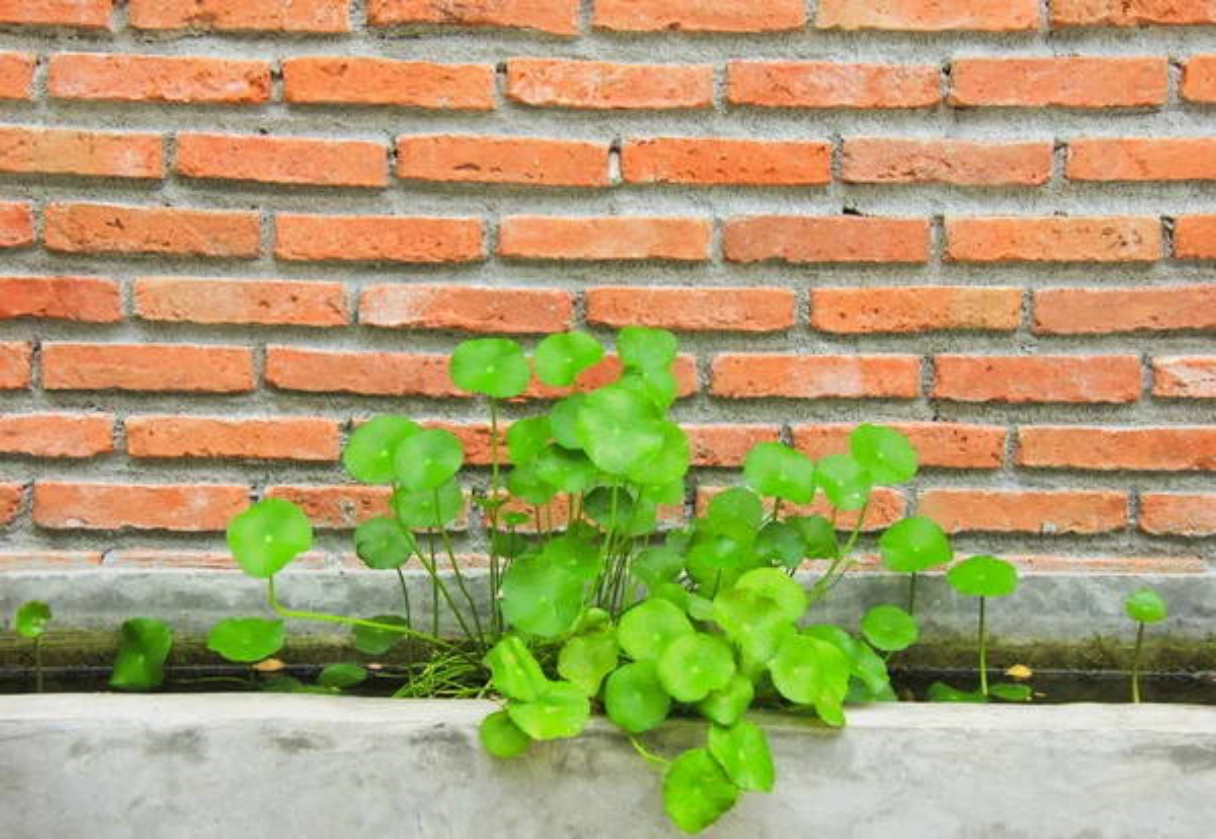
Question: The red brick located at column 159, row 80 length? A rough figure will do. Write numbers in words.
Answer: Sixteen centimetres

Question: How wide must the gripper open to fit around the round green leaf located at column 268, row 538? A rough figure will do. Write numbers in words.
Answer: Five centimetres

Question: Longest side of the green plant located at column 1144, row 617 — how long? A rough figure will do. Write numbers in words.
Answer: Eight centimetres

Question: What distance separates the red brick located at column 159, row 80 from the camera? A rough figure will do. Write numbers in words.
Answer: One hundred eighteen centimetres

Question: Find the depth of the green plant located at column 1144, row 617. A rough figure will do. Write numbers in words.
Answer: One hundred eleven centimetres

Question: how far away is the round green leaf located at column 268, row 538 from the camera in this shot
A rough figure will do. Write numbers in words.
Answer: One hundred two centimetres

